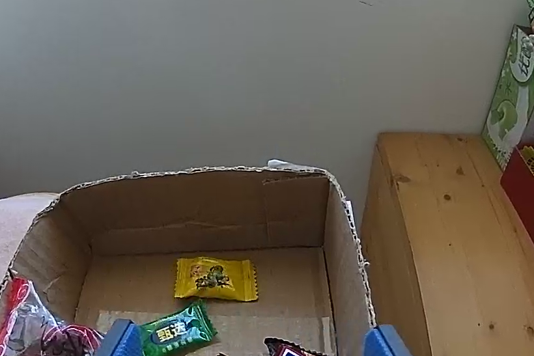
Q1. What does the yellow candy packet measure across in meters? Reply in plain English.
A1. The span of the yellow candy packet from edge to edge is 0.024 m.

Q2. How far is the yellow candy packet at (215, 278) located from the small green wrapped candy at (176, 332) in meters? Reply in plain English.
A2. The segment joining the yellow candy packet and the small green wrapped candy has a length of 0.038 m.

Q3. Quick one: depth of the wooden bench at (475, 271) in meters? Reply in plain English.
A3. In this image, the depth of the wooden bench is roughly 0.512 m.

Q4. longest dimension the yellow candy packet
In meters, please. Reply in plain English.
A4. In the real world, the longest dimension of the yellow candy packet is about 0.048 m.

